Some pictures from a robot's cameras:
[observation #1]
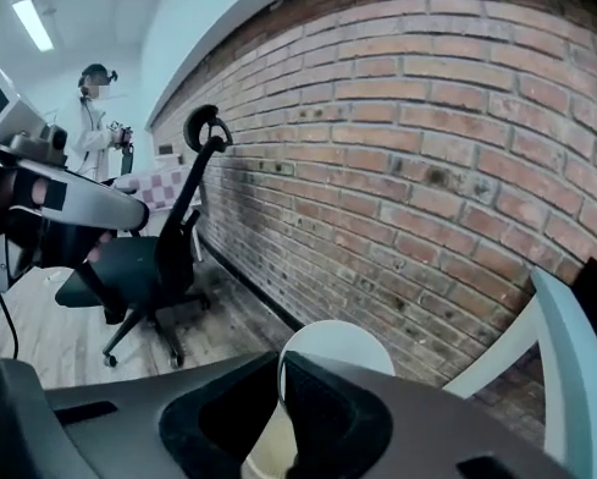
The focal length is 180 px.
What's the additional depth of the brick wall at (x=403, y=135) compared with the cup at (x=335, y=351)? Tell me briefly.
Something like 10.0 inches.
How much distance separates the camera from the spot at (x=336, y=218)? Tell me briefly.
Close to 22.0 inches.
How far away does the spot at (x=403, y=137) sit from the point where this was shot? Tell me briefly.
14.6 inches, roughly.
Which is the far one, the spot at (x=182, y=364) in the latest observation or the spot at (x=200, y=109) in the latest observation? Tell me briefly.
I'd go with the spot at (x=182, y=364) in the latest observation.
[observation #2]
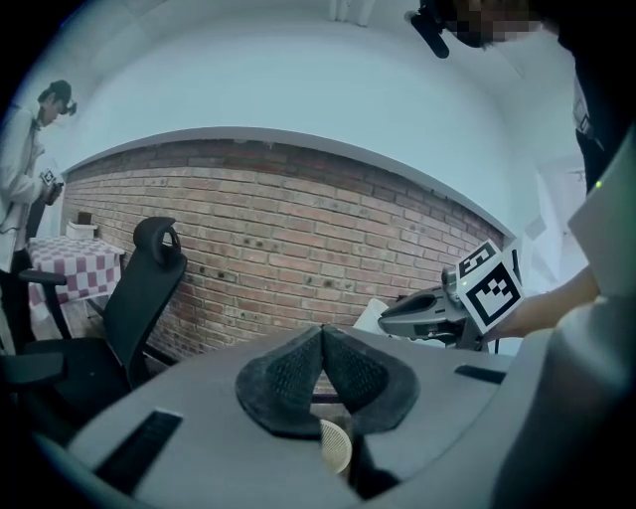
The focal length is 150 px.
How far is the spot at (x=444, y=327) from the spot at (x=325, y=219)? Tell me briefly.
roughly 22.9 inches
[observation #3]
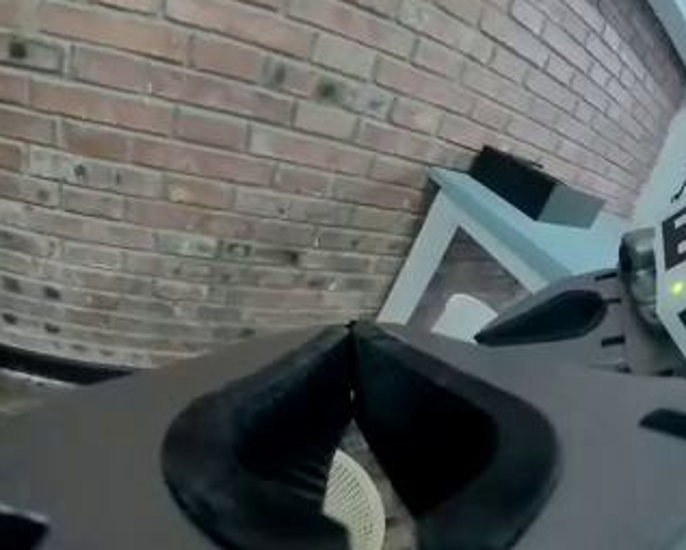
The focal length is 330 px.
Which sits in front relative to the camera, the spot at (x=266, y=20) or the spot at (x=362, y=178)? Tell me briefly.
The spot at (x=266, y=20) is the nearer one.
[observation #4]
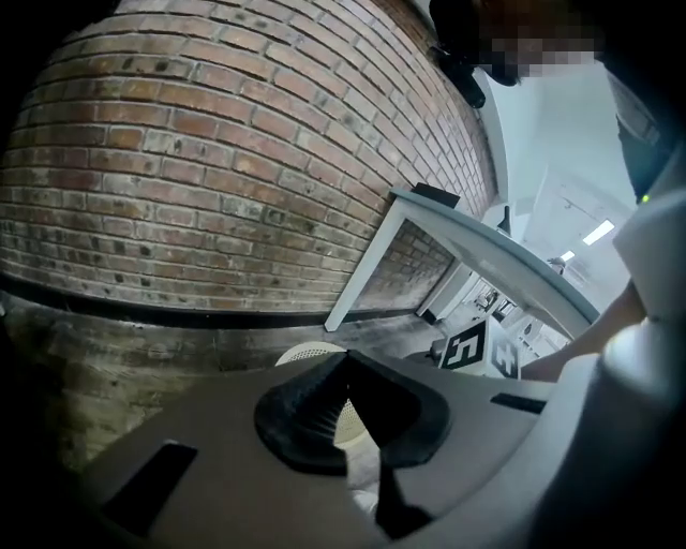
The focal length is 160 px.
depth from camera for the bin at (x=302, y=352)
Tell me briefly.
Somewhere near 16.0 inches.
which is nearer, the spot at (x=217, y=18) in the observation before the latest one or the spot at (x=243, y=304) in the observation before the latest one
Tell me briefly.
Looks like the spot at (x=217, y=18) in the observation before the latest one.
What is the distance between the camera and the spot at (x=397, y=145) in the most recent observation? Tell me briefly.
The depth is 18.5 inches.
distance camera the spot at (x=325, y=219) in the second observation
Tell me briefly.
About 25.8 inches from the camera.
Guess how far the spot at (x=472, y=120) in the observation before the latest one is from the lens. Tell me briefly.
Somewhere near 23.9 inches.
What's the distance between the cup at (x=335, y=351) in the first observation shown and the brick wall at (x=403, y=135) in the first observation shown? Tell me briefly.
I get 18.0 inches.
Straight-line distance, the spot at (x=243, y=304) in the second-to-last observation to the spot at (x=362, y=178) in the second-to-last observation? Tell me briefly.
14.8 inches
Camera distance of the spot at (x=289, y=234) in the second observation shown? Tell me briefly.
Close to 25.4 inches.
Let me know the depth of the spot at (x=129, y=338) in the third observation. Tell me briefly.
That's 27.5 inches.
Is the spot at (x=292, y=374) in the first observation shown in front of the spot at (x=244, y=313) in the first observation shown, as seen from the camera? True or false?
True
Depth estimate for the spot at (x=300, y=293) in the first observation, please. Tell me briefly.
Somewhere near 31.0 inches.
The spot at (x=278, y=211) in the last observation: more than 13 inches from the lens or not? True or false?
True
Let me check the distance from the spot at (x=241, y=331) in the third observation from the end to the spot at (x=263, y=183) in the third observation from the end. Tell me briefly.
Estimated: 28.5 inches.
